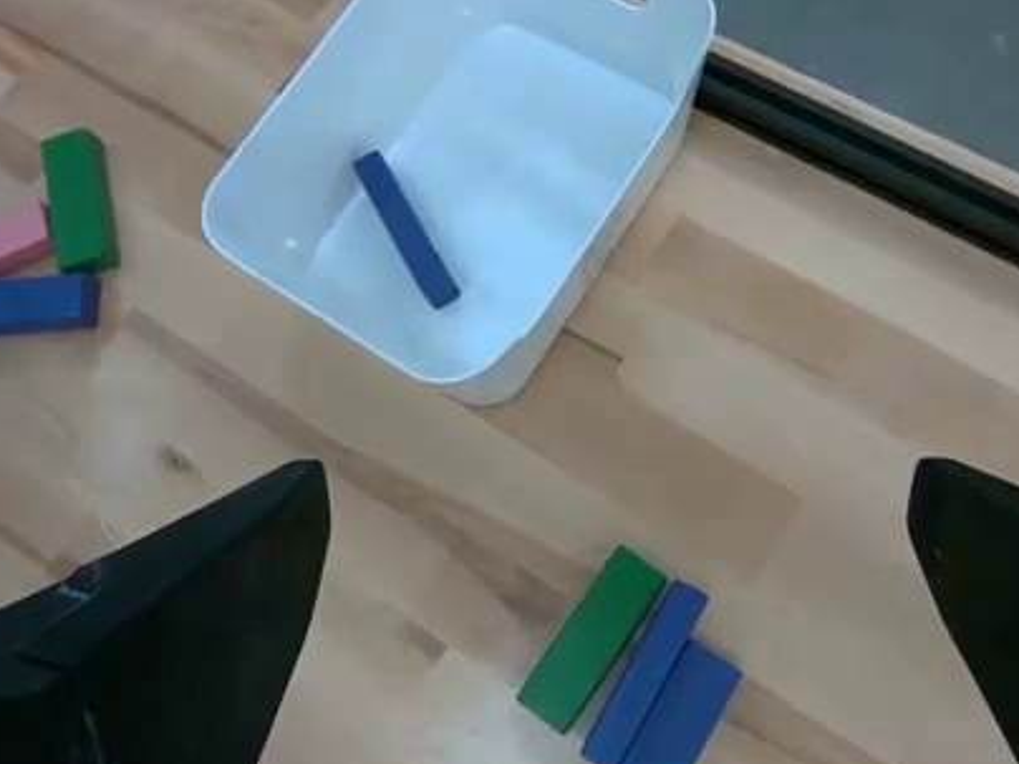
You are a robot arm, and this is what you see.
- Any idea how wide the green block near (601, 624) is? Reply in plain English.
- A grasp on the green block near (601, 624) requires a jaw opening of about 2.5 centimeters.
- Guess the length of the green block near (601, 624). Reply in plain English.
- From one end to the other, the green block near (601, 624) is roughly 7.3 centimeters.
- Check which of the blue block near (679, 608) and the white plastic bin is farther from the camera. Reply in plain English.
- Looking at the blue block near (679, 608) and the white plastic bin, the one further back is the white plastic bin.
- Where along the depth axis is the green block near (601, 624), counting from the camera? Reply in plain English.
- The z-distance from the camera to the green block near (601, 624) is 32.8 centimeters.
